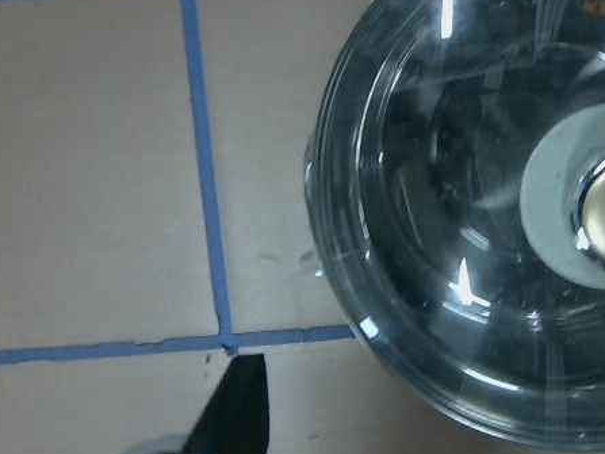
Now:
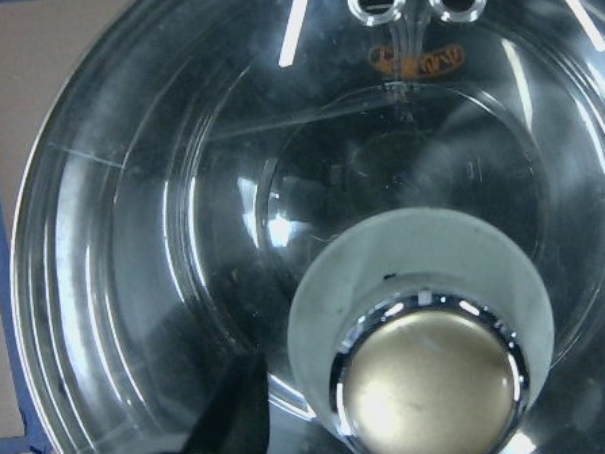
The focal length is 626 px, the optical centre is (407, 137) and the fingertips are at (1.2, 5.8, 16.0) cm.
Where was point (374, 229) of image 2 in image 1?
[579, 120]
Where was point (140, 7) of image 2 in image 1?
out of view
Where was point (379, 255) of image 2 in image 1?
[585, 135]
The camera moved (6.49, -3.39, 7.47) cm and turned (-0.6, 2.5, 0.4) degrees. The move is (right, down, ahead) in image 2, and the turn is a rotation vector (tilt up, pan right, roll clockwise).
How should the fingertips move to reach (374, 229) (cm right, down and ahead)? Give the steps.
Same point in image 1: (579, 120)
Lens distortion: small
With the camera's turn undone = (579, 120) rotated by (0.6, -2.5, -0.4) degrees = (550, 113)
Shift in x = 550 - 374 = 176 px
Pixels from centre = 550 - 407 = 143 px
Depth = (focal length * move right - pixels from centre * move ahead) / shift = (626 * 6.49 - 143 * 7.47) / 176 = (4062.74 - 1068.21) / 176 = 2994.53 / 176 = 17.0 cm
Right of the camera = (x - centre x) * depth / focal length = (374 - 407) * 17.0 / 626 = -0.9 cm
Down from the camera = (y - centre y) * depth / focal length = (229 - 137) * 17.0 / 626 = 2.5 cm
From the fingertips = (right, down, depth) - fingertips = (-0.9, 2.5, 17.0) - (1.2, 5.8, 16.0) = (-2.1, -3.3, 1.0) cm
Would closing now pinch that exact spot? no
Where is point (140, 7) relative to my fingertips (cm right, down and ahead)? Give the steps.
Same point in image 1: out of view, so can't triangulate
Depth by eye ~ 18.2 cm
Right of the camera = (x - centre x) * depth / focal length = (140 - 407) * 18.2 / 626 = -7.8 cm
Down from the camera = (y - centre y) * depth / focal length = (7 - 137) * 18.2 / 626 = -3.8 cm
From the fingertips = (right, down, depth) - fingertips = (-7.8, -3.8, 18.2) - (1.2, 5.8, 16.0) = (-9.0, -9.6, 2.2) cm
Would closing now pinch that exact spot? no
